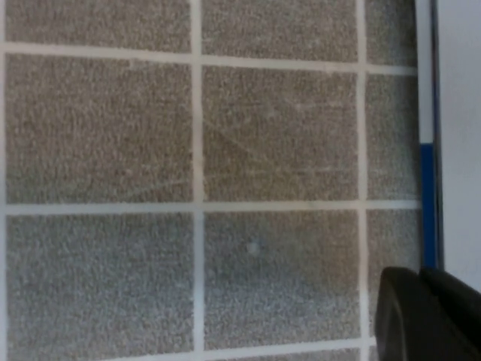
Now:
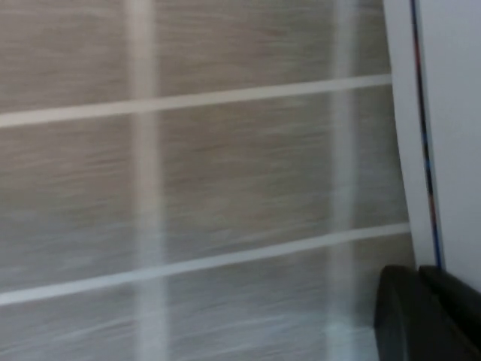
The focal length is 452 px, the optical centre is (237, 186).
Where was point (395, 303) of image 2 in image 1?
on the gripper
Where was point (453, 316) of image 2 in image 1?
on the gripper
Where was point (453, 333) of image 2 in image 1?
on the gripper
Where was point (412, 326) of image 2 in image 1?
on the gripper
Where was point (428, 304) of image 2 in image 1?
on the gripper
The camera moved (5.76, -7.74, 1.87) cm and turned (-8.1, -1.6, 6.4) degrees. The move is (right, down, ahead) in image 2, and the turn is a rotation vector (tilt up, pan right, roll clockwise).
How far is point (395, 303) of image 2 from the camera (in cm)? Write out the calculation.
Same point in image 1: it moves with the camera, so can't triangulate
Depth by eye ≈ 9.8 cm
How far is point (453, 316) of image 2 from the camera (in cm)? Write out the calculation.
Same point in image 1: it moves with the camera, so can't triangulate
Depth by eye ≈ 9.1 cm
